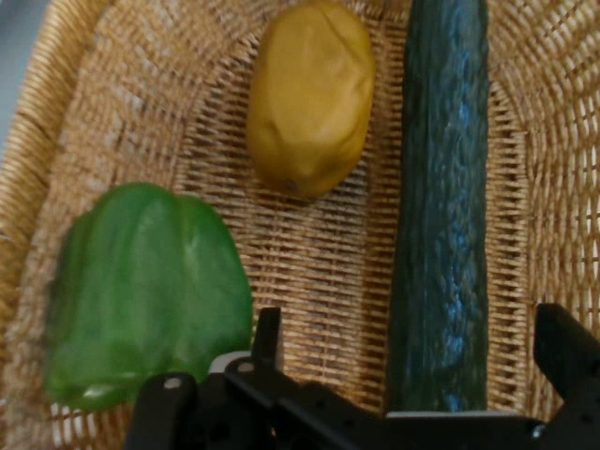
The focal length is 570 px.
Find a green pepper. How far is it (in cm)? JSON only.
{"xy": [150, 290], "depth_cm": 19.0}
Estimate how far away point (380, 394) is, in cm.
25.1
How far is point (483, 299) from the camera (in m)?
0.220
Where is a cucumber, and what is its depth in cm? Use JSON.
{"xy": [443, 206], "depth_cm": 22.7}
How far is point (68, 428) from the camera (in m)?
0.223
